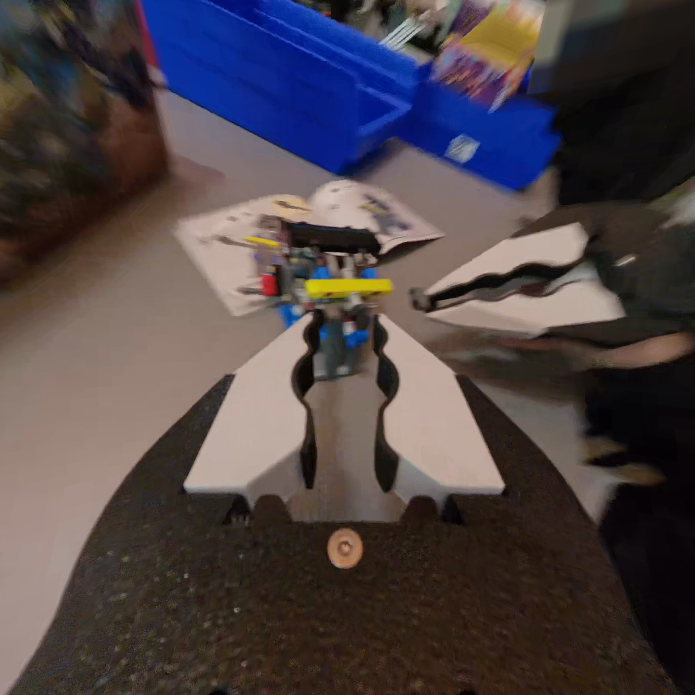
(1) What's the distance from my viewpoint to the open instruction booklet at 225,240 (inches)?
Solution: roughly 9.7 inches
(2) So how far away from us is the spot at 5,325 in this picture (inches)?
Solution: roughly 6.7 inches
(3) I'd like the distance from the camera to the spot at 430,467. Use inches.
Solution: roughly 2.6 inches
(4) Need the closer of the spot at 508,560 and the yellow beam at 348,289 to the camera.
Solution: the spot at 508,560
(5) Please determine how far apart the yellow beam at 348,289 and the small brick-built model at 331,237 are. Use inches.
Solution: roughly 1.4 inches
